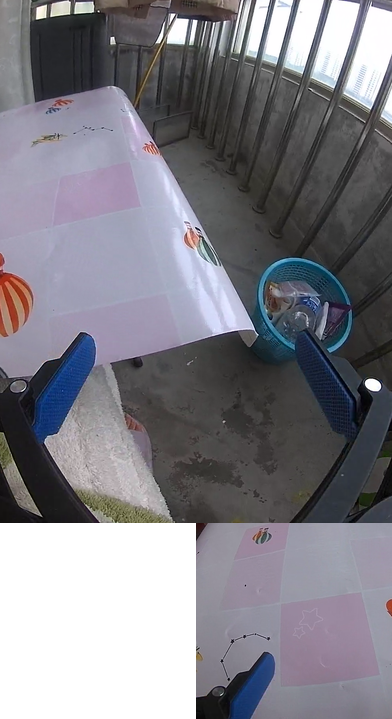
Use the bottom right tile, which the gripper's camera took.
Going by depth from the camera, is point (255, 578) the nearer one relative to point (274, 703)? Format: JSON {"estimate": false}
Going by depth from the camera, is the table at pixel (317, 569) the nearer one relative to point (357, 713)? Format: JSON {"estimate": false}
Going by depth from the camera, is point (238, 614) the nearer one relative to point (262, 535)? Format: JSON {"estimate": true}
